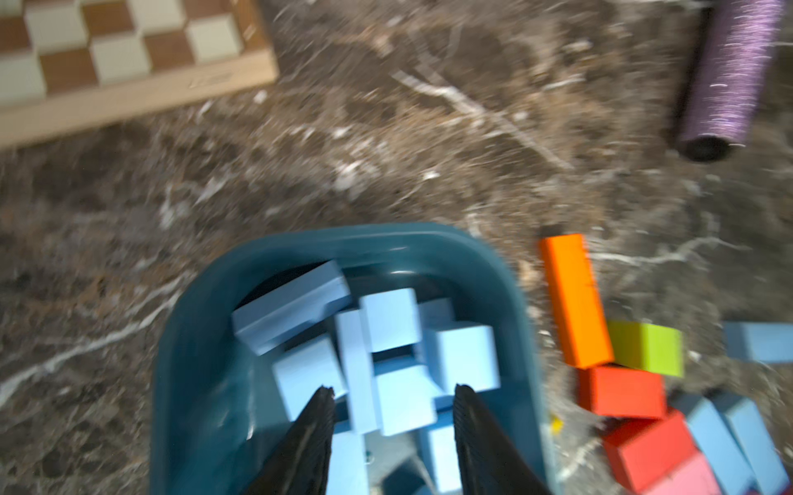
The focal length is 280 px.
what's the forward distance to the tray seen at 385,239 from the fingertips along the gripper's pointing direction
[m] Answer: 0.063 m
For the fingers to point straight at the tray seen at 385,239, how much horizontal and vertical travel is needed, in m? Answer: 0.002 m to the left / 0.025 m up
